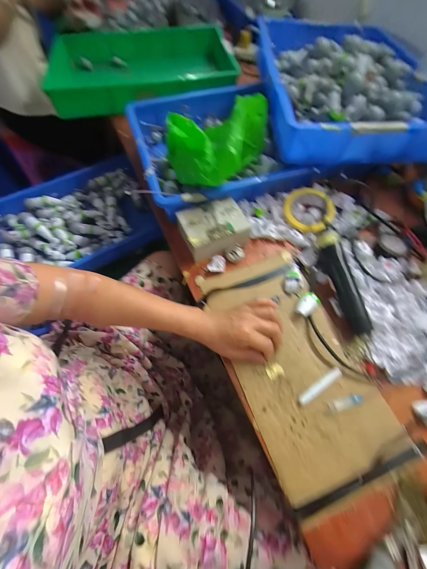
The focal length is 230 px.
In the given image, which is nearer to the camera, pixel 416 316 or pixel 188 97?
pixel 416 316

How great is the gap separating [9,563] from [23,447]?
60mm

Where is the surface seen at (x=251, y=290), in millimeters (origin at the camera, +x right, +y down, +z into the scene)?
(70, 11, 428)

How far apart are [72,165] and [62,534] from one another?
122.5cm

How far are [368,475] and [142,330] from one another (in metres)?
0.439

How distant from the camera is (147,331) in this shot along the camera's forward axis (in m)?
0.515

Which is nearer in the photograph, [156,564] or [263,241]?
[156,564]

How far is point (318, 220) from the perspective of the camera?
1.575ft

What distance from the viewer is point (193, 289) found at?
1.433 feet

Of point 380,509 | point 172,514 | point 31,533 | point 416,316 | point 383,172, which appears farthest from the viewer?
point 383,172

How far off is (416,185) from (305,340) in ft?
1.494

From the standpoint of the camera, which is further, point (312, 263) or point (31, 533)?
point (312, 263)

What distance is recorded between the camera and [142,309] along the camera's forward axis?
34.9 centimetres

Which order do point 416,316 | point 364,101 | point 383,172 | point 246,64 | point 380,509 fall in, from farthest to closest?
point 246,64 > point 383,172 > point 364,101 > point 416,316 > point 380,509

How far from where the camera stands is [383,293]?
41.6 centimetres

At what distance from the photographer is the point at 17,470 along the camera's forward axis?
163 mm

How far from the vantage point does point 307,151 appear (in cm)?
44.7

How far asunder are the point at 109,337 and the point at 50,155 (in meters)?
1.037

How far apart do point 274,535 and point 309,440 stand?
14.0 cm

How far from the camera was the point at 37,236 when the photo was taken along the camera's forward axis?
697mm

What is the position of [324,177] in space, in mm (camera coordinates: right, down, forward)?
(248, -238, 514)

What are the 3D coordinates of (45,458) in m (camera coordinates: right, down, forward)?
(-0.129, 0.133, 0.176)

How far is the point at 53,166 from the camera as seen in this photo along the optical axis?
1065 millimetres
